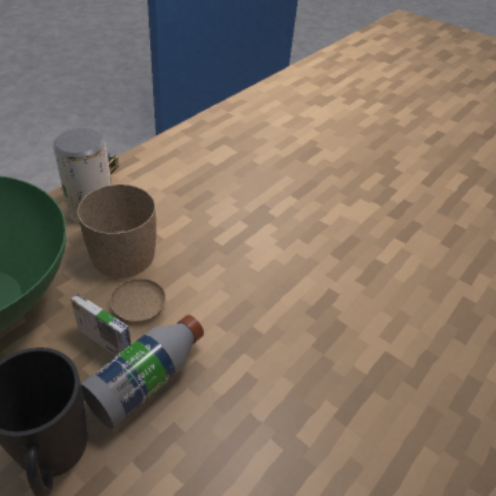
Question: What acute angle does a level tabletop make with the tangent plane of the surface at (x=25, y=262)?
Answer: 44 deg.

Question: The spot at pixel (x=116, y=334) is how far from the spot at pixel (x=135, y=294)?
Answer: 0.10 m.

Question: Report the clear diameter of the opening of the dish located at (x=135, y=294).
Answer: 0.06 m.

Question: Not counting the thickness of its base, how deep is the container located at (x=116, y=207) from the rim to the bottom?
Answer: 0.08 m.

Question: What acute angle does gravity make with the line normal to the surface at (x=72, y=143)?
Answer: 0 deg.

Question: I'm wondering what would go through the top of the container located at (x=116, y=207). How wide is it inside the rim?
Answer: 0.09 m.

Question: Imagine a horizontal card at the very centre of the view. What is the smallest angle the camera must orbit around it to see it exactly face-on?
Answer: 46 deg.

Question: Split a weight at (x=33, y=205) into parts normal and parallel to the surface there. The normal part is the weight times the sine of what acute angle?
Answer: 24 deg.

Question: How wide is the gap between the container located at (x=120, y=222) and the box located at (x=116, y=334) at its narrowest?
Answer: 0.07 m.

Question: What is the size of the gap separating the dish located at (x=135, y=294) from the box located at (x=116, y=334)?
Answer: 0.03 m.

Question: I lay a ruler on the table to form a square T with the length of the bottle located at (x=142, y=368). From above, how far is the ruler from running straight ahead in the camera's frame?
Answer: 50 deg.

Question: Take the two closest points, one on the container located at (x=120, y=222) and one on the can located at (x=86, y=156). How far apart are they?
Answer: 0.02 m.

